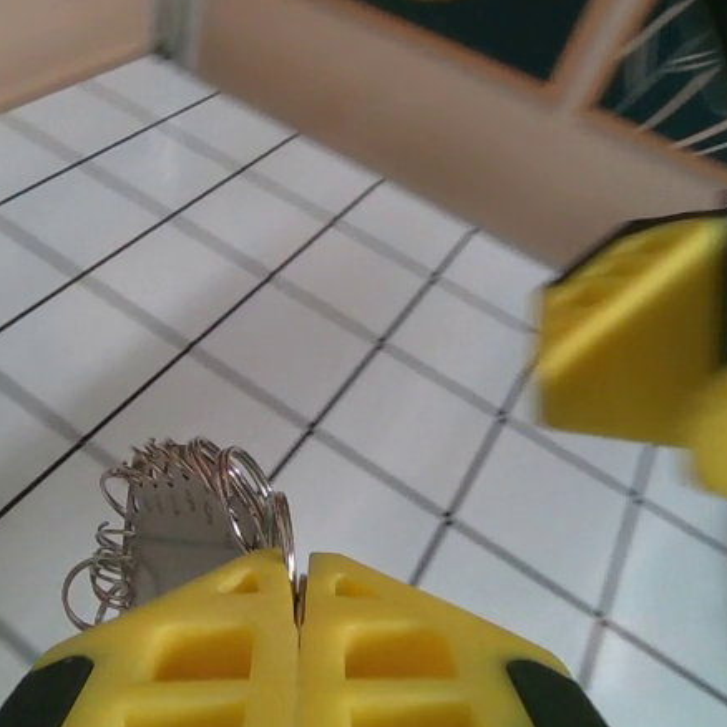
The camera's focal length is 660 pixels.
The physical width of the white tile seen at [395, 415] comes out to 9.2 cm.
